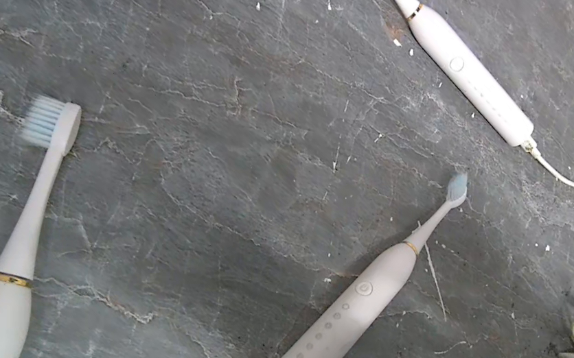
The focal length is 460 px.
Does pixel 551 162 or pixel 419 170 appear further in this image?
pixel 551 162

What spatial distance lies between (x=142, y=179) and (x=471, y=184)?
0.24m

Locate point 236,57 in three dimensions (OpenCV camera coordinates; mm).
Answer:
(-26, -63, 282)

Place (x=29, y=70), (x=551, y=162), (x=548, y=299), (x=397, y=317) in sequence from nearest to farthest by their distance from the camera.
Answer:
1. (x=29, y=70)
2. (x=397, y=317)
3. (x=548, y=299)
4. (x=551, y=162)

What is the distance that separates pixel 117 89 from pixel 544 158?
13.79 inches

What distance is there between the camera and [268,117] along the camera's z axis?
0.28 meters

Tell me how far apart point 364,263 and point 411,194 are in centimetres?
6.4

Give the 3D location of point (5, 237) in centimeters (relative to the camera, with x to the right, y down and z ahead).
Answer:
(-11.6, 2.5, 21.3)

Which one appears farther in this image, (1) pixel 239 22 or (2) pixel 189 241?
(1) pixel 239 22

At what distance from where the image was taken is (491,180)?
1.173 ft

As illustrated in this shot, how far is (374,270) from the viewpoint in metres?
0.27

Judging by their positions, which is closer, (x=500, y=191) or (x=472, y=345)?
(x=472, y=345)

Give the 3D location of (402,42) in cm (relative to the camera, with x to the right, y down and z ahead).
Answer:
(8.7, -9.3, 34.6)

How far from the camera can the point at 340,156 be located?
0.975 ft

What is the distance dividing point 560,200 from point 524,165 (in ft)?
0.18

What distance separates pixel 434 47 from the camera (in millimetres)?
344

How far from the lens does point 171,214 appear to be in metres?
0.24

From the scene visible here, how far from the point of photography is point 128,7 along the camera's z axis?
26.2 cm

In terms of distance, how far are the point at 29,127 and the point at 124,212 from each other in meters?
0.05

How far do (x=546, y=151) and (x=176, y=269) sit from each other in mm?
342

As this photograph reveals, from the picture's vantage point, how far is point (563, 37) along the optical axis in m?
0.45

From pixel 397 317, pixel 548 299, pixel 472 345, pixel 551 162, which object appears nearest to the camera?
pixel 397 317

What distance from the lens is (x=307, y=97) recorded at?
0.30 m
